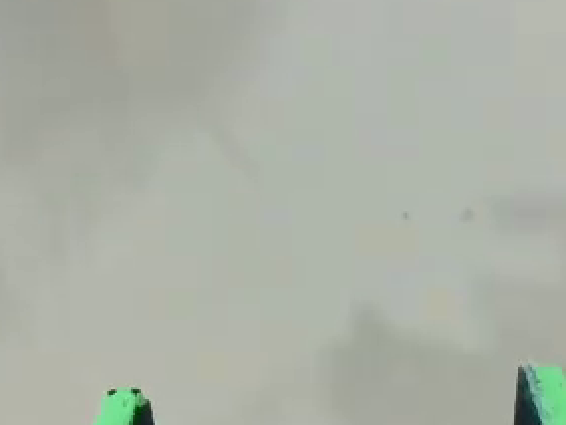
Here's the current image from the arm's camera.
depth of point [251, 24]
34 centimetres

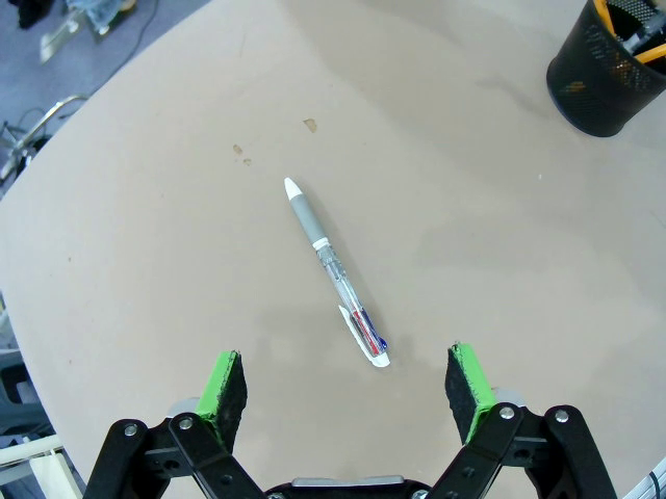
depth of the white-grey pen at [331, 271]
24 centimetres

